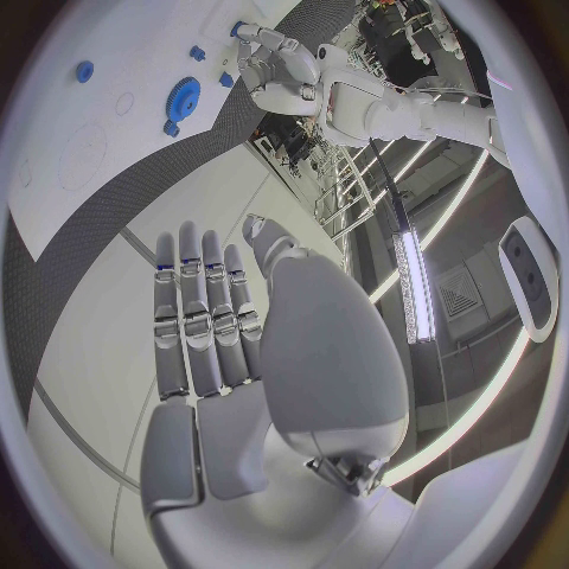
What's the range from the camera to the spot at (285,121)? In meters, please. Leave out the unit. 1.517
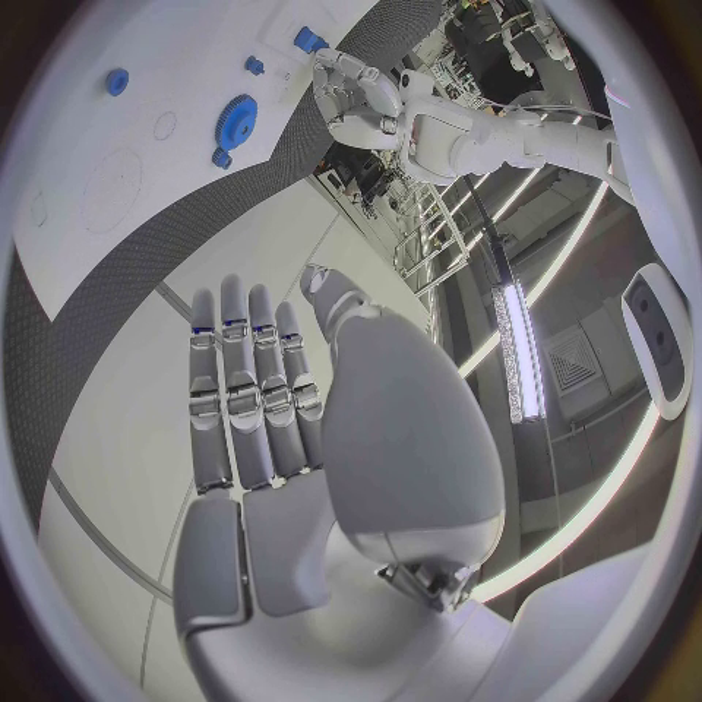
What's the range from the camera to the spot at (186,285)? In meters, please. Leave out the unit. 0.749
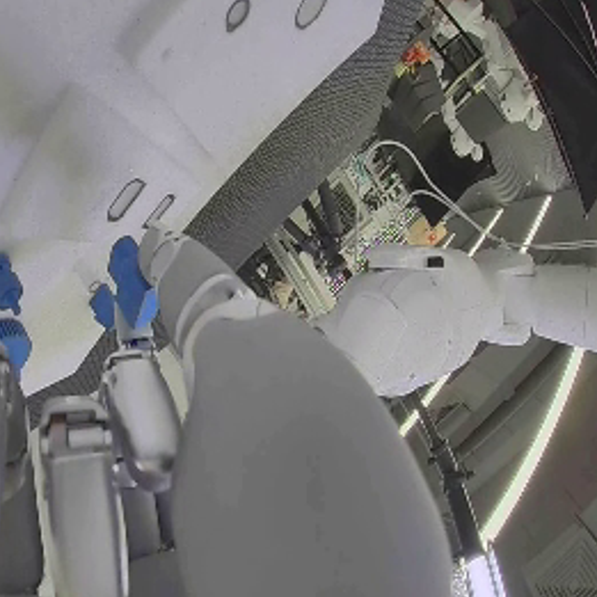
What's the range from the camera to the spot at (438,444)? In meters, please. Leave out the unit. 0.666
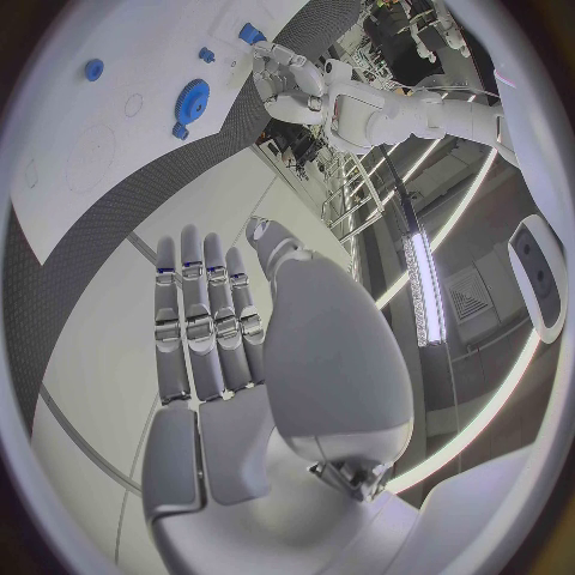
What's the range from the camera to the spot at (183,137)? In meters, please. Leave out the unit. 0.189
